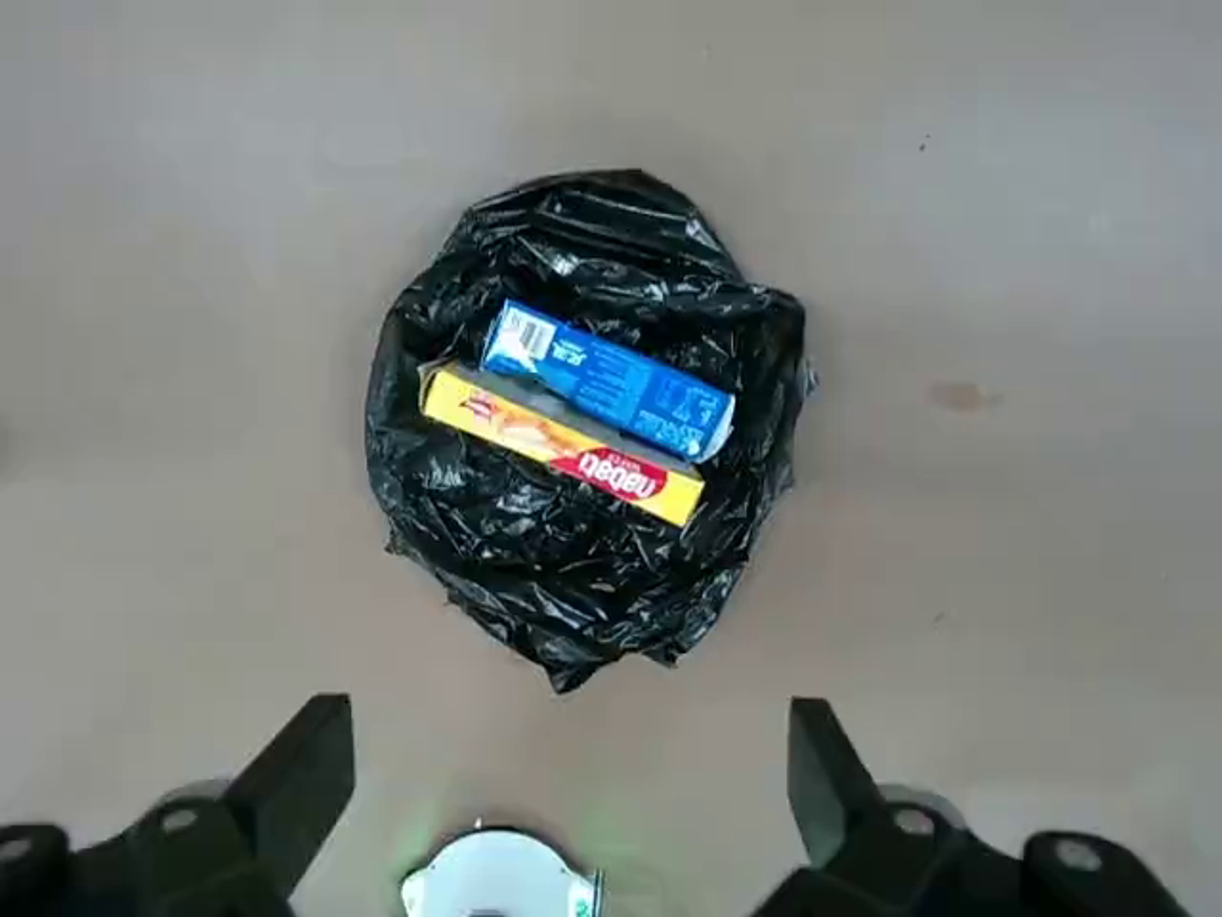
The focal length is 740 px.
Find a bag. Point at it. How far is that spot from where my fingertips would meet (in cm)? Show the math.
Where the fingertips would meet: at (575, 709), depth ≈ 15.6 cm
Bag: at (571, 574), depth ≈ 62.1 cm
Ahead = object depth - fingertip depth = 62.1 - 15.6 = 46.5 cm
Right of the fingertips ≈ -2.7 cm
Down from the fingertips ≈ 3.7 cm
Total distance = √(ahead² + right² + down²) = √(46.5² + (-2.7)² + 3.7²) = 46.7 cm
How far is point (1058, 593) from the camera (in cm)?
66.2
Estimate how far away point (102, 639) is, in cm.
64.2
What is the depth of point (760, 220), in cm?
55.2
